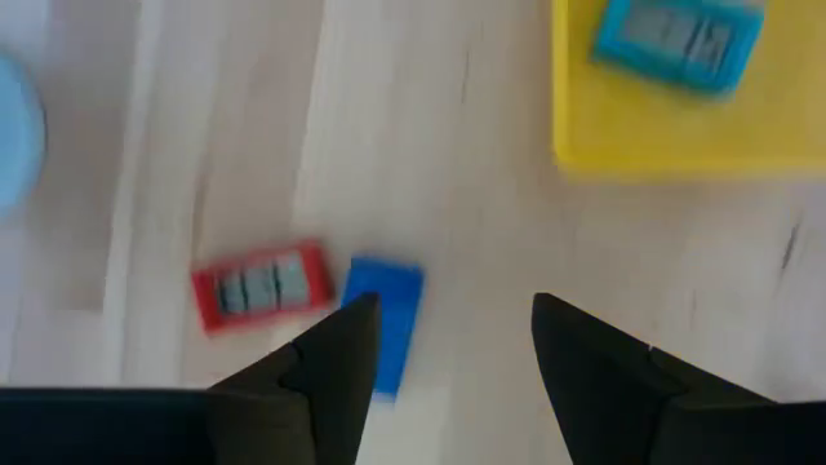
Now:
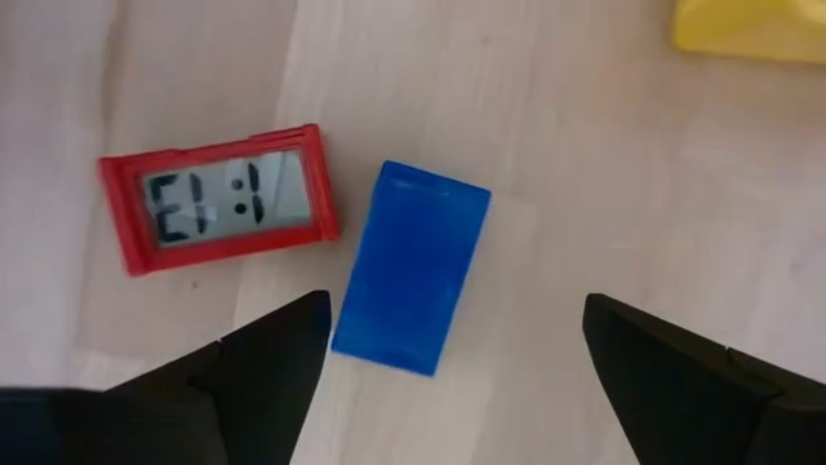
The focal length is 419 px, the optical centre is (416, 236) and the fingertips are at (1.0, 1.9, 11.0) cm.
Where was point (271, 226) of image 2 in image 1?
[286, 301]
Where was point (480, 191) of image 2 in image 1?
[417, 271]
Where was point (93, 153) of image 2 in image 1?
[188, 262]
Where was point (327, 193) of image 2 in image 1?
[318, 278]
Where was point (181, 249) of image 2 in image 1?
[235, 317]
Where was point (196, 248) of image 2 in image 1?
[244, 316]
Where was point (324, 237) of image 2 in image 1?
[316, 306]
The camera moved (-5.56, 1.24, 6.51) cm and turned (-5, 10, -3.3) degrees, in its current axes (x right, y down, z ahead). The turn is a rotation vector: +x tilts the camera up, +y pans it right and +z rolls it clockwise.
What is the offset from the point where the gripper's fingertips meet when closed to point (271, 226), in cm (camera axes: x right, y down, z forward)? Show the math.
In image 1: (286, 301)
Lens distortion: small
Corrected for the turn = (286, 301) rotated by (5, -10, 3.3) degrees = (199, 257)
Shift in x = 199 - 271 = -72 px
Pixels from centre = 199 - 416 = -217 px
Depth = (focal length × move right - pixels from centre × move ahead) / shift = (419 × (-5.56) - (-217) × 6.51) / (-72) = (-2329.64 - (-1412.67)) / (-72) = -916.97 / (-72) = 12.7 cm
Right of the camera = (x - centre x) × depth / focal length = (271 - 416) × 12.7 / 419 = -4.4 cm
Down from the camera = (y - centre y) × depth / focal length = (226 - 236) × 12.7 / 419 = -0.3 cm
From the fingertips = (right, down, depth) - fingertips = (-4.4, -0.3, 12.7) - (1.0, 1.9, 11.0) = (-5.4, -2.2, 1.7) cm
Is that point where the fingertips would close? no
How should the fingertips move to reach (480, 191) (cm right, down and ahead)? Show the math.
In image 1: (417, 271)
Lens distortion: small
Corrected for the turn = (417, 271) rotated by (5, -10, 3.3) degrees = (342, 232)
Shift in x = 342 - 480 = -138 px
Pixels from centre = 342 - 416 = -74 px
Depth = (focal length × move right - pixels from centre × move ahead) / shift = (419 × (-5.56) - (-74) × 6.51) / (-138) = (-2329.64 - (-481.74)) / (-138) = -1847.9 / (-138) = 13.4 cm
Right of the camera = (x - centre x) × depth / focal length = (480 - 416) × 13.4 / 419 = 2.0 cm
Down from the camera = (y - centre y) × depth / focal length = (191 - 236) × 13.4 / 419 = -1.4 cm
From the fingertips = (right, down, depth) - fingertips = (2.0, -1.4, 13.4) - (1.0, 1.9, 11.0) = (1.0, -3.3, 2.4) cm
Is that point where the fingertips would close? no
